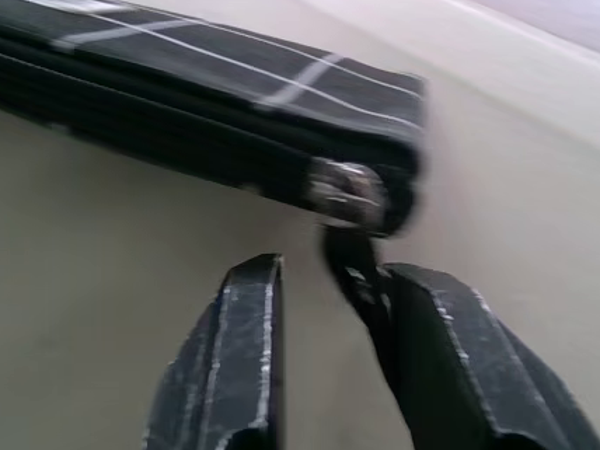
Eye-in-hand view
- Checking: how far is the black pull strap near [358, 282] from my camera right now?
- 9.6 centimetres.
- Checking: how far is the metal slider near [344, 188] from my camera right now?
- 9.0 centimetres.
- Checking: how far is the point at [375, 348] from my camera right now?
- 9.6 centimetres.
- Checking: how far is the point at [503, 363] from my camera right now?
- 6.6 centimetres.
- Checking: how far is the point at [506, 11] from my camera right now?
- 24.6 centimetres.
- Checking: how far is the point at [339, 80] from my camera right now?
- 12.7 centimetres.
